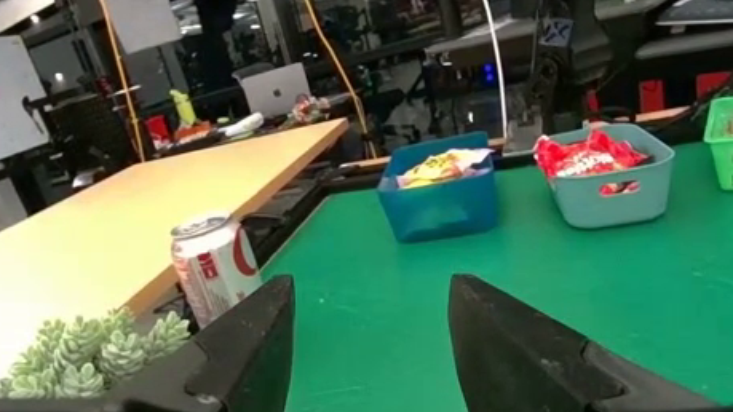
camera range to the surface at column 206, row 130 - 229 cm
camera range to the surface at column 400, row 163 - 70 cm
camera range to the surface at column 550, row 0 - 67 cm
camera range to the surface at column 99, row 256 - 74 cm
